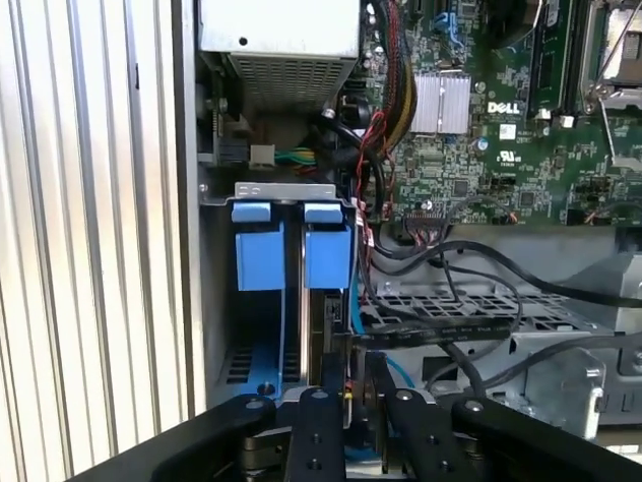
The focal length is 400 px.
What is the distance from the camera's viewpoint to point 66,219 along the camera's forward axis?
1.042 ft

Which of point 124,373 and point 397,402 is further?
point 124,373

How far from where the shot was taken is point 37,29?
11.69 inches

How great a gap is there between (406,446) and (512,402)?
22.5cm

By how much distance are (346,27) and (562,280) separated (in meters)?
0.308

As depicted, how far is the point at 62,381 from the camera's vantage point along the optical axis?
13.24 inches

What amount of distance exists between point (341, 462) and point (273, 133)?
0.855 feet

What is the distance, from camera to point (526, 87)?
0.315m

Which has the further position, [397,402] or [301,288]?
[301,288]

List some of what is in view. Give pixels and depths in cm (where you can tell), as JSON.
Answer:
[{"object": "black wire plug", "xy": [349, 349]}, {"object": "disk", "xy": [332, 323], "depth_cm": 19.3}]

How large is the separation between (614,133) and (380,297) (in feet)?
0.770

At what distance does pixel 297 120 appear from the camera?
29.9cm

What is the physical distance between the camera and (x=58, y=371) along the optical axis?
335mm

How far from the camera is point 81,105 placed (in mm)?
308

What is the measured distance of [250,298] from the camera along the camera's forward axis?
0.315 meters

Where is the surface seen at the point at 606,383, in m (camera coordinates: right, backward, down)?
(0.196, -0.271, 0.098)

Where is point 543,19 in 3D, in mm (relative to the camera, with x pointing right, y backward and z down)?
(166, -299, -165)

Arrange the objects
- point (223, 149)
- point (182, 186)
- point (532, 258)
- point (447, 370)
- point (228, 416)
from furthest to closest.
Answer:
1. point (532, 258)
2. point (447, 370)
3. point (223, 149)
4. point (182, 186)
5. point (228, 416)
